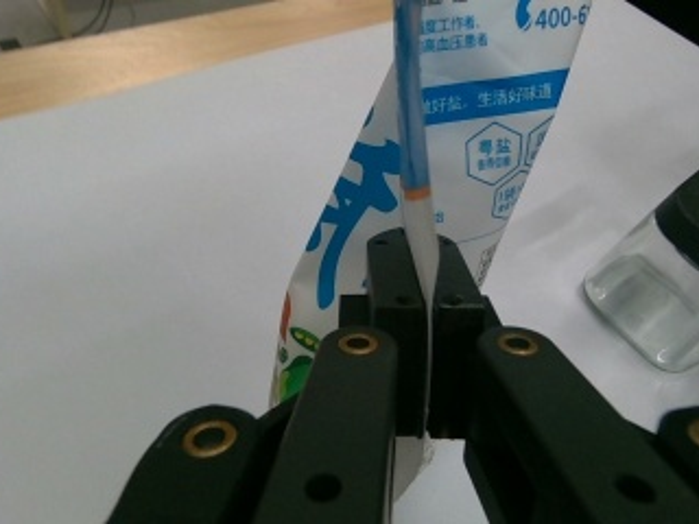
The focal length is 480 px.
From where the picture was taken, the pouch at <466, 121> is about 0.104 metres away.
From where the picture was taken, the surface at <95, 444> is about 0.186 metres away.
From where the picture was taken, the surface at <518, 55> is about 0.097 metres away.
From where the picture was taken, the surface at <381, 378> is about 0.066 metres away.
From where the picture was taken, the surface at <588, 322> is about 0.264 metres away.
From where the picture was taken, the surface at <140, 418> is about 0.194 metres away.
